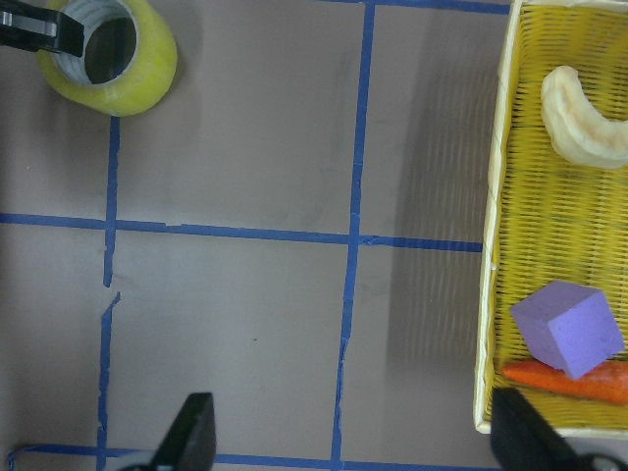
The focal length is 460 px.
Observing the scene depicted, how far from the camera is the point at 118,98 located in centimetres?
40.8

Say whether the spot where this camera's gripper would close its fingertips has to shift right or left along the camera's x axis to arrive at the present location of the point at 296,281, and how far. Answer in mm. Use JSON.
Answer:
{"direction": "left", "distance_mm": 31}

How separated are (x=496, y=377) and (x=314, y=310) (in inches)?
7.51

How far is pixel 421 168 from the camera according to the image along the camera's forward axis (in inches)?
17.91

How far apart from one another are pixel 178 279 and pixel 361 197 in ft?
0.66

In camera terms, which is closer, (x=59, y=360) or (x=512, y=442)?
(x=512, y=442)

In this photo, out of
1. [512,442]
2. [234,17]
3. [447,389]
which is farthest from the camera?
[447,389]

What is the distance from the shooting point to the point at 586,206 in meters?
0.46

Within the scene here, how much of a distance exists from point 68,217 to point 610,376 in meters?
0.55

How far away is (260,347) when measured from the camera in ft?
1.53

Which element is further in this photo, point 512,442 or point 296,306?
point 296,306

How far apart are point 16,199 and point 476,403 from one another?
1.569 feet

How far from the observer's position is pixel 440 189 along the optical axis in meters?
0.46

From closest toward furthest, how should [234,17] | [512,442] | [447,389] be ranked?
[512,442] < [234,17] < [447,389]

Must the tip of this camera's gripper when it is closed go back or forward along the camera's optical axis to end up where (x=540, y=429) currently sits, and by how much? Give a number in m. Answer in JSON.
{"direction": "back", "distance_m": 0.042}

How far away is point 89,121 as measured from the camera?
1.473 ft

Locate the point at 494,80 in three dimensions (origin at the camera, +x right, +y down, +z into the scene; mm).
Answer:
(177, -155, 451)

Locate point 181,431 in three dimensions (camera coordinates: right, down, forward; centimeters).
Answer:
(-3.5, 5.1, 12.0)

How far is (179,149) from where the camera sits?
0.45 meters

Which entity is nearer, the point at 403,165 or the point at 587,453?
the point at 403,165

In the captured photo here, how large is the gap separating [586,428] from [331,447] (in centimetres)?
24.1

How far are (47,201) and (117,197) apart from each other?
2.75 inches

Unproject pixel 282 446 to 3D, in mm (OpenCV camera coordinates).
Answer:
(-35, 218, 474)

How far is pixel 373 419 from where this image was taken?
47.3 cm

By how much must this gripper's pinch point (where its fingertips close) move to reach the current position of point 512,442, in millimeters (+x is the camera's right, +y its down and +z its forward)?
(44, 1, -31)

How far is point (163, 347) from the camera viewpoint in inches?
18.31

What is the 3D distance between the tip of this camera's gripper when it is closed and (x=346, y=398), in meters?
0.33
